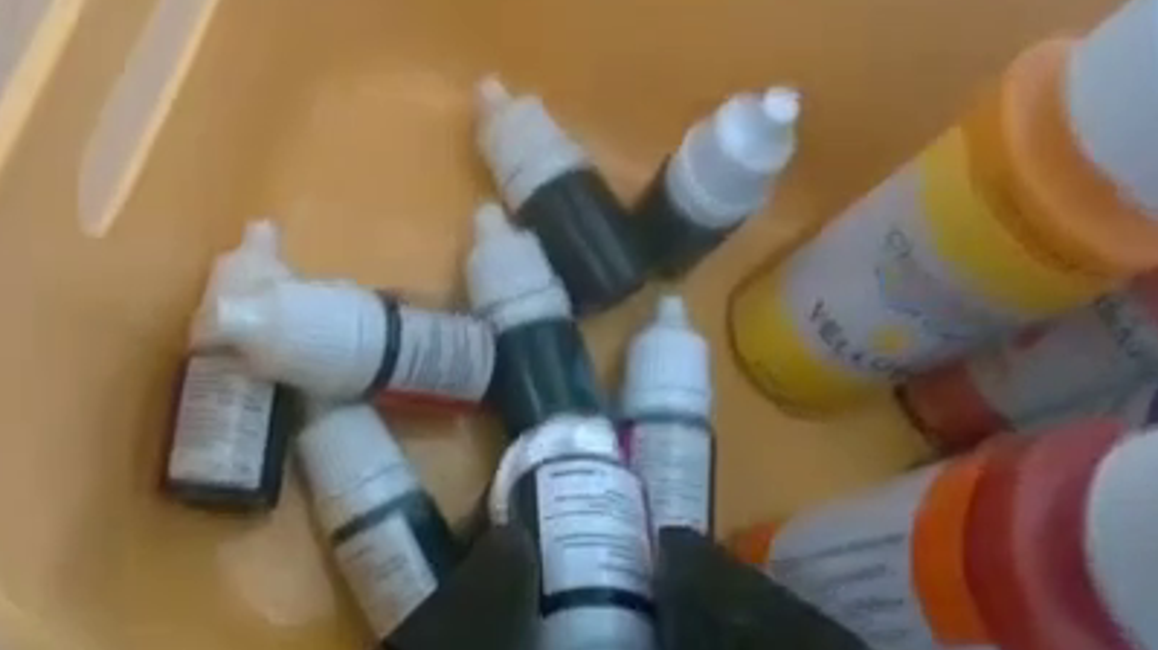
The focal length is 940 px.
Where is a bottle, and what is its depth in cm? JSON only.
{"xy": [1144, 120], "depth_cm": 10.8}
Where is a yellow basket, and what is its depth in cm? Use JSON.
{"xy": [634, 13], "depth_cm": 17.1}
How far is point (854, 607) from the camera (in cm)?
13.4
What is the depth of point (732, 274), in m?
0.19
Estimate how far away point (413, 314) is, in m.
0.15
